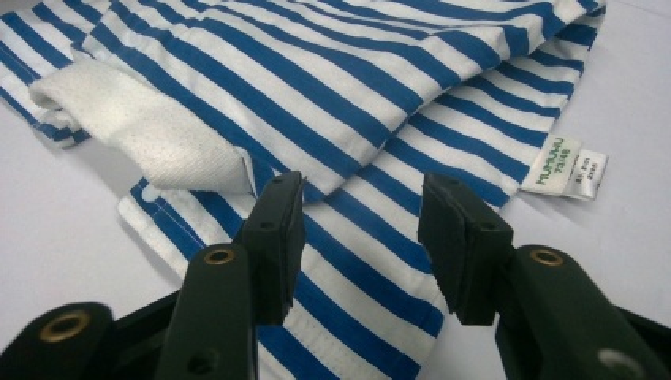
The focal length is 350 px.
The point at (128,48) is how far from the camera, in centimetres?
Answer:
18.0
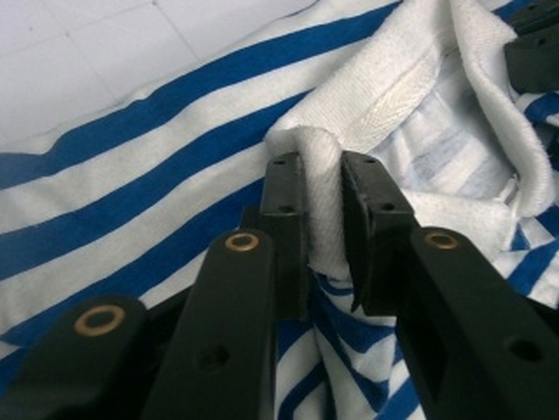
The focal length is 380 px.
The point at (297,161) is how far from the camera, in centimetres?
Answer:
10.0
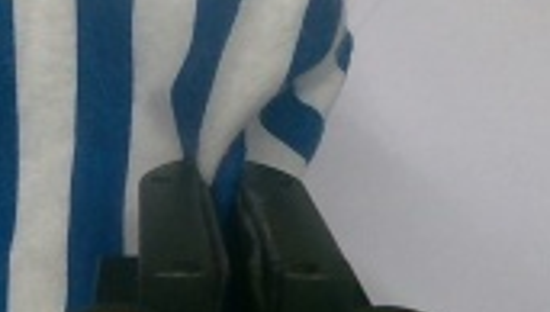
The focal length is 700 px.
The point at (110,1) is how far from the camera, in centimetres?
Answer:
10.3
